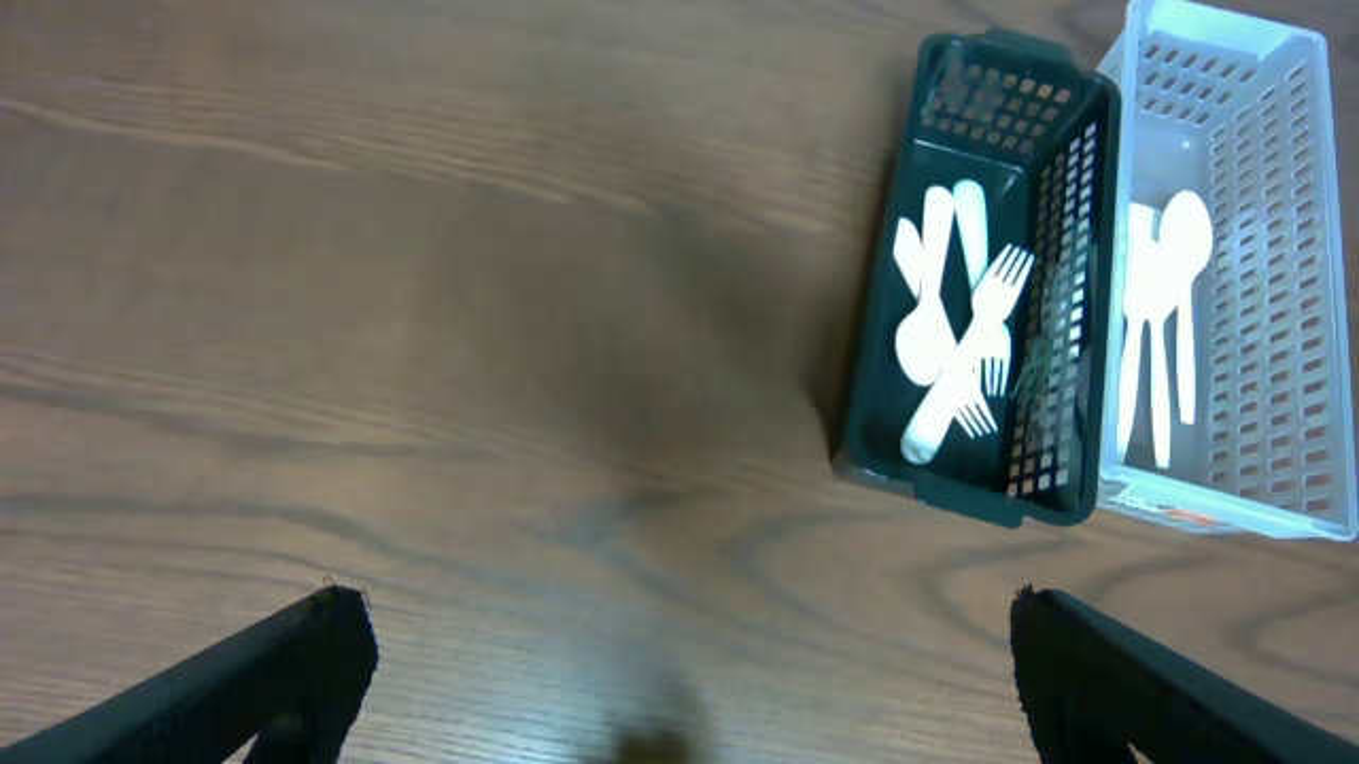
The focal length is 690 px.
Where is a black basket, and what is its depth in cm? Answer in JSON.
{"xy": [1011, 128], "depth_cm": 46.9}
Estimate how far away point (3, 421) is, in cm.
40.5
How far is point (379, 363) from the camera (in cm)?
42.9
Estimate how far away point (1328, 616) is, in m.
0.41
